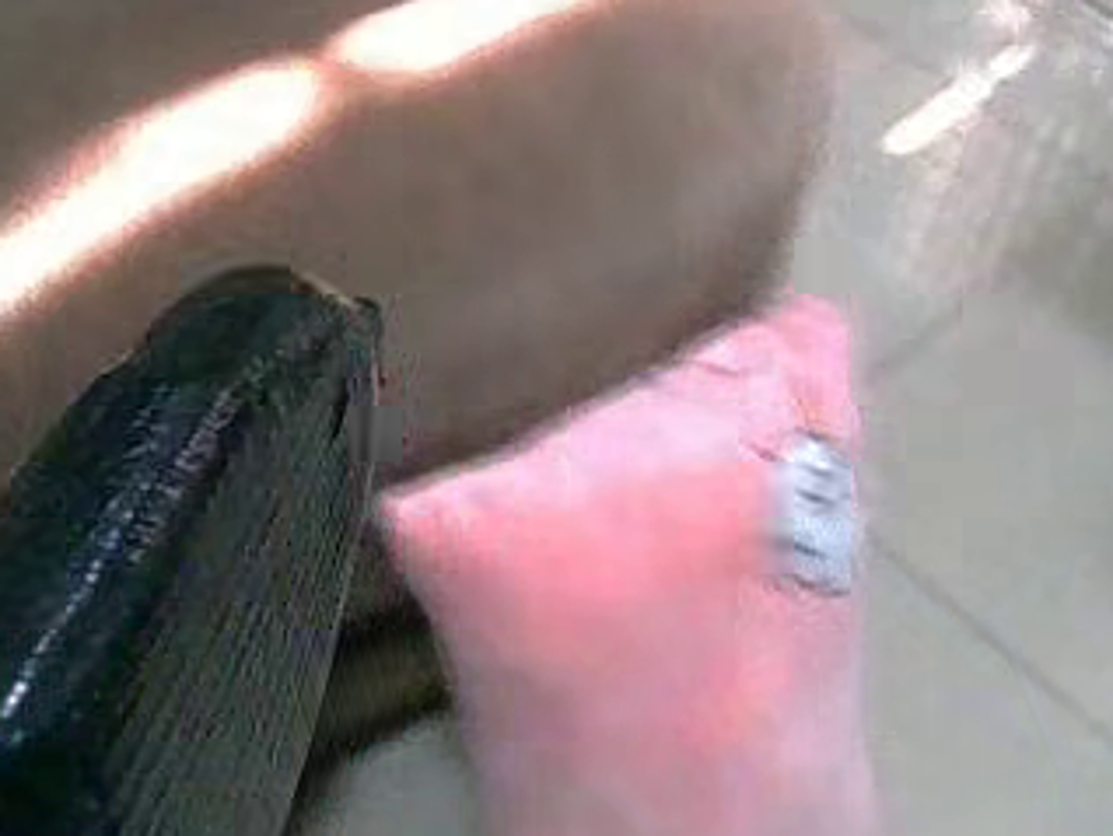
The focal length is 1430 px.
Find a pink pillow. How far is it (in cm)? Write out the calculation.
Position in the image: (670, 746)
Opposite edges: (469, 750), (861, 645)
Apparent size = √((861 - 469)² + (750 - 645)²) = 406 px
True size ≈ 20.0 cm
Depth = focal length × true size / apparent size = 1430 × 20.0 / 406 = 70.4 cm
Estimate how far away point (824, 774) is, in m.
0.72
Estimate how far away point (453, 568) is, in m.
0.59
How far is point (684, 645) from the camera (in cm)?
64.0
